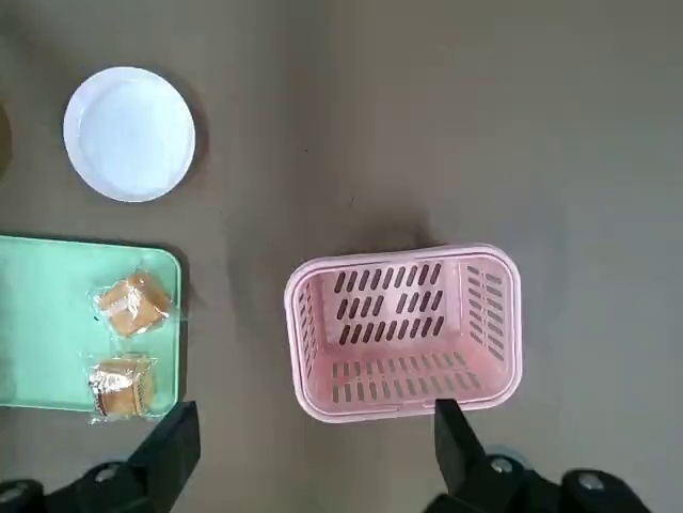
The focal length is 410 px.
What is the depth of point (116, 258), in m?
0.618
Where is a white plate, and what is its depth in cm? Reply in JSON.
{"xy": [129, 125], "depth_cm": 58.9}
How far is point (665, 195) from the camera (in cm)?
61.7
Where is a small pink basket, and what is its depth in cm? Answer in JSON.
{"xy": [395, 331], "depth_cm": 64.3}
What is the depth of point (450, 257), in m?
0.482
